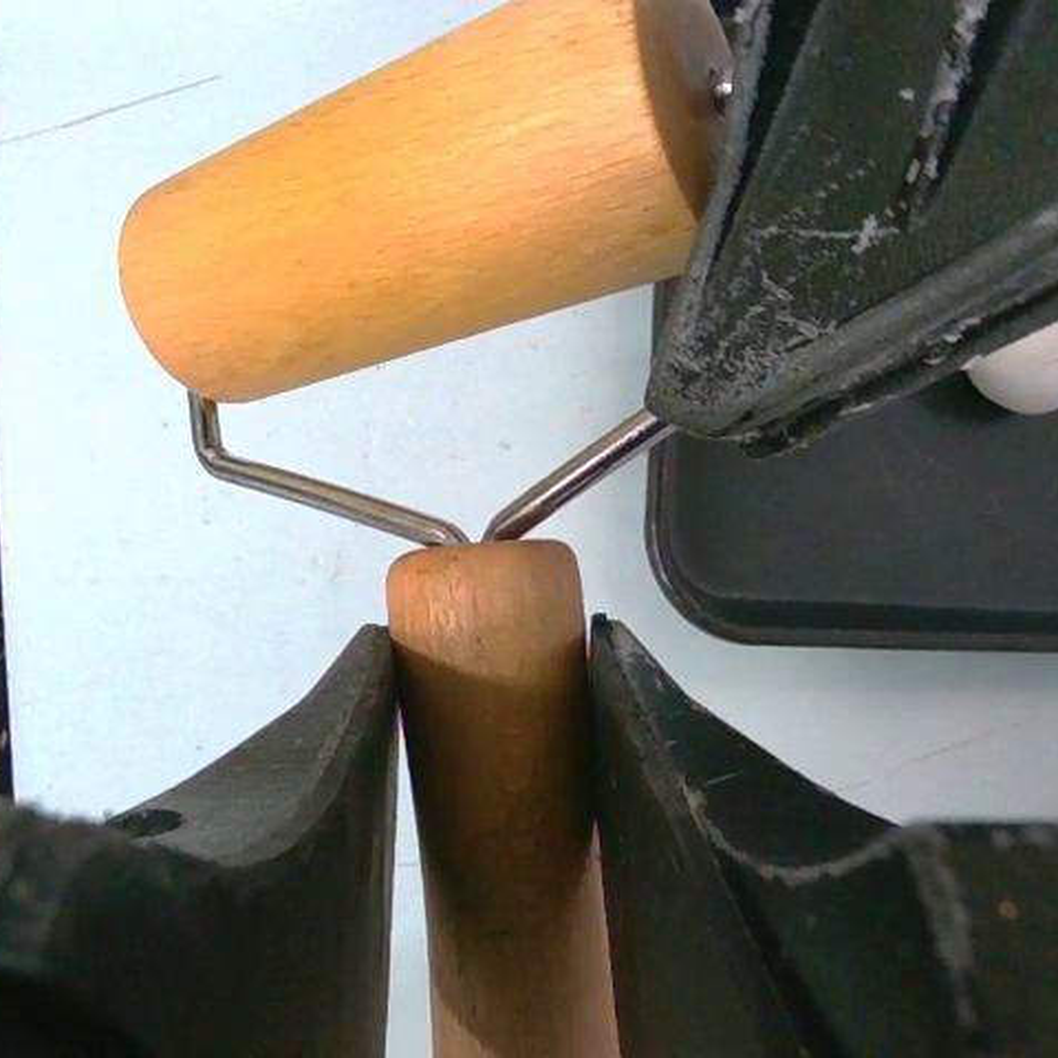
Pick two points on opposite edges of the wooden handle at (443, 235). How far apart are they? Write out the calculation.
Real span ≈ 3.7 cm
Endpoints: (393, 63), (473, 334)
Span in pixels = √((473 − 393)² + (334 − 63)²) = 283 px
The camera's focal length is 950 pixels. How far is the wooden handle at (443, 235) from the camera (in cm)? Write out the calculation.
Depth = focal length × real span / span in pixels = 950 × 3.7 / 283 = 12.4 cm
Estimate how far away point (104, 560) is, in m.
0.292
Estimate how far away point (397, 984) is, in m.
0.065
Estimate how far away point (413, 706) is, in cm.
10.7
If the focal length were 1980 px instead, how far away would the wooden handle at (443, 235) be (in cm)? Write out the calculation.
Depth = focal length × real span / span in pixels = 1980 × 3.7 / 283 = 25.9 cm
